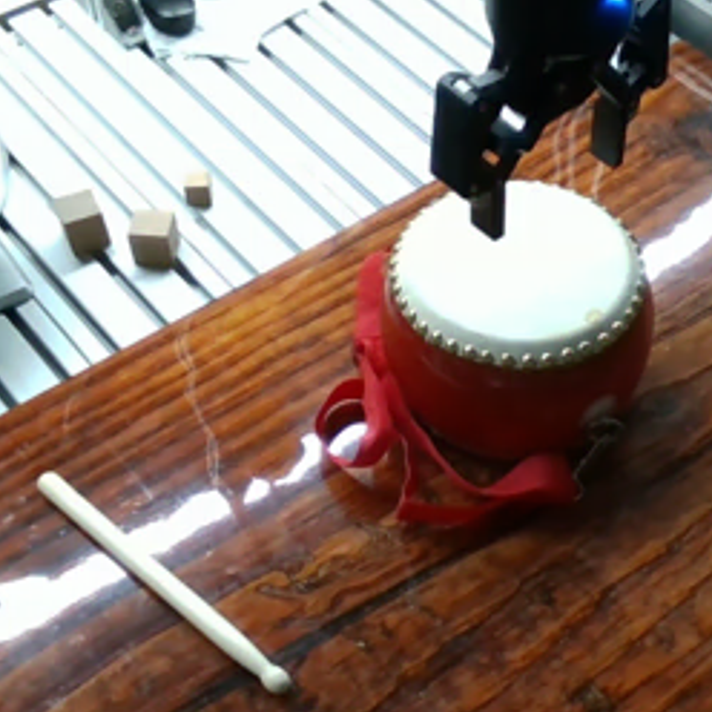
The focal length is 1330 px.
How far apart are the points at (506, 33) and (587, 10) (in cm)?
4.2
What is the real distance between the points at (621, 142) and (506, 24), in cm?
13.3
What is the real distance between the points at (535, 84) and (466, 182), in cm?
5.8
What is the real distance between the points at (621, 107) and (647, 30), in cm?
4.9
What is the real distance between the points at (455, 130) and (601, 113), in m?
0.124
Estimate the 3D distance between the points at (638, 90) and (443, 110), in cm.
12.8
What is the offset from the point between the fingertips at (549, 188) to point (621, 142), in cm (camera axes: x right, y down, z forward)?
4.0, -2.6, 0.0
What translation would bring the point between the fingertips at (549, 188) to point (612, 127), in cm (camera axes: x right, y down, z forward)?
3.5, -3.3, -0.3
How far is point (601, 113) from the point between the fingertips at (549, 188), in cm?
5.0
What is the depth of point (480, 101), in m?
0.635
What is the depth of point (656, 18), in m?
0.690
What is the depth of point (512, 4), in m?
0.619
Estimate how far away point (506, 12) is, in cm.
62.5
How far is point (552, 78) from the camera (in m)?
0.657
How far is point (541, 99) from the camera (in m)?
0.661
